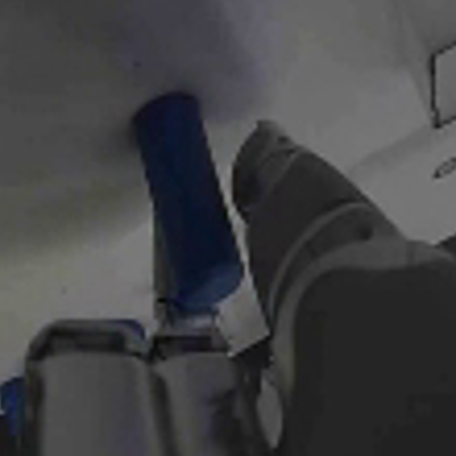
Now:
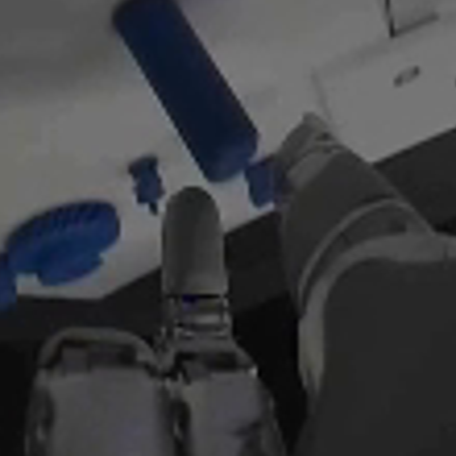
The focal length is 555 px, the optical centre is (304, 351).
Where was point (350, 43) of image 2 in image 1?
[388, 138]
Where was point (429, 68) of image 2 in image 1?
out of view
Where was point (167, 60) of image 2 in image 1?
[193, 172]
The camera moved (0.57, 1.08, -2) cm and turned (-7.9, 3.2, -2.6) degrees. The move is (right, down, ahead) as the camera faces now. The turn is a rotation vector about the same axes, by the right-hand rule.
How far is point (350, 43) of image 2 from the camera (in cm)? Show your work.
Match in image 1: (388, 138)
Lens distortion: too large to triangulate
Depth ≈ 23.1 cm
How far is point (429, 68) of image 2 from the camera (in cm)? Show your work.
Match in image 1: out of view, so can't triangulate
Depth ≈ 27.6 cm
